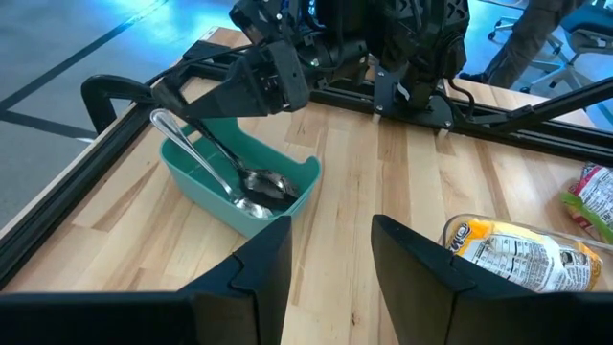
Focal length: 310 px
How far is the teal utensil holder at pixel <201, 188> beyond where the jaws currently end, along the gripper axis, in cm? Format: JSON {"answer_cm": 17.4}
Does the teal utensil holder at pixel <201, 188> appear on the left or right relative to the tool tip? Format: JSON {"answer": "left"}
